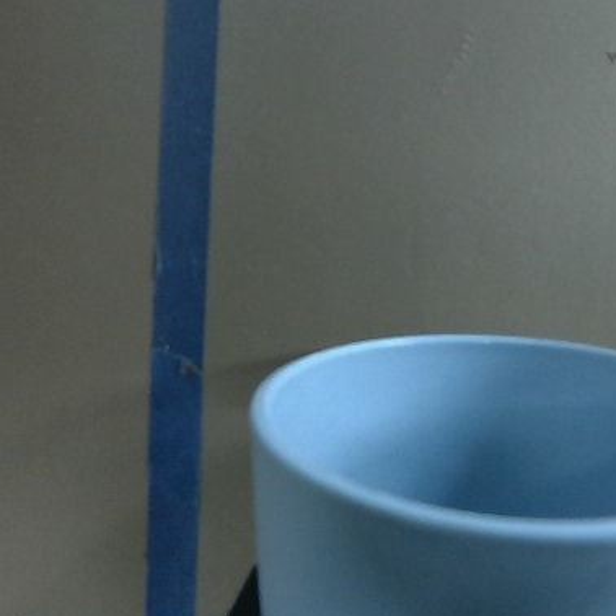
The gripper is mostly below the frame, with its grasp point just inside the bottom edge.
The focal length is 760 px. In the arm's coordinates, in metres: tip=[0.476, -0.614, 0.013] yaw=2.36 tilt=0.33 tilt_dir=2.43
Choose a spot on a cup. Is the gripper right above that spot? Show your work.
Cup: at (550, 501)
Going straight down, the gripper lands at: (453, 562)
Offset right in the picture ≈ 0.018 m
Offset up in the picture ≈ 0.015 m
Picture right, in the arm's axes = (cos(yaw), sin(yaw)) = (cos(2.36), sin(2.36)) = (-0.710, 0.704)
Picture up, in the arm's axes = (-sin(yaw), cos(yaw)) = (-0.704, -0.710)
Move = offset right * picture right + offset up * picture up = 0.018 * (-0.710, 0.704) + 0.015 * (-0.704, -0.710) = (-0.023, 0.002) m
New position = tip + move = (0.476, -0.614) + (-0.023, 0.002) = (0.453, -0.612) m
Length of the move = sqrt((-0.023)^2 + 0.002^2) = 0.023 m
Lined up (within 0.02 m)? 0.023 >= 0.02, so no
